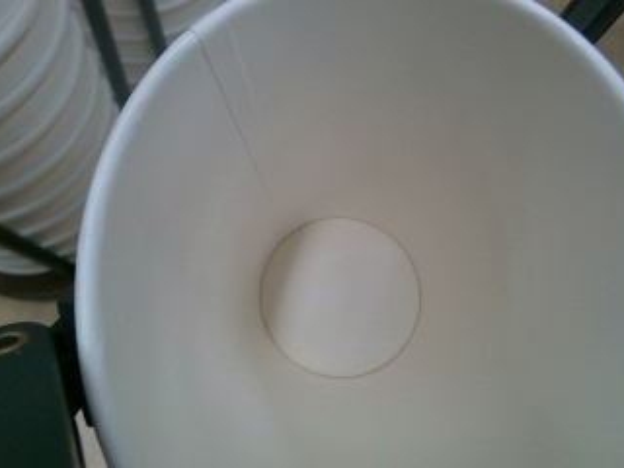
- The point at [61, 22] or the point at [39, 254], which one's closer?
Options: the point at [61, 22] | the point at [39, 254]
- the point at [61, 22]
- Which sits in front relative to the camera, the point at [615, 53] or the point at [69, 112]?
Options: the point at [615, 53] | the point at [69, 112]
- the point at [69, 112]
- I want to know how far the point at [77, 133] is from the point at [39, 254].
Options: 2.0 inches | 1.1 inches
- 2.0 inches
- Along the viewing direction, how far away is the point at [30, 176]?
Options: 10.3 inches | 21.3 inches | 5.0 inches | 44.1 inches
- 5.0 inches
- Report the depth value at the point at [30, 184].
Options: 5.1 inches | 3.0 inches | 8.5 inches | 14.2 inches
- 5.1 inches
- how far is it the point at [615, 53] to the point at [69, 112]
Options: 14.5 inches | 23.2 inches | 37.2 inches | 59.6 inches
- 14.5 inches
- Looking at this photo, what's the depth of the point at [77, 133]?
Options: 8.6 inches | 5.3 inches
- 5.3 inches
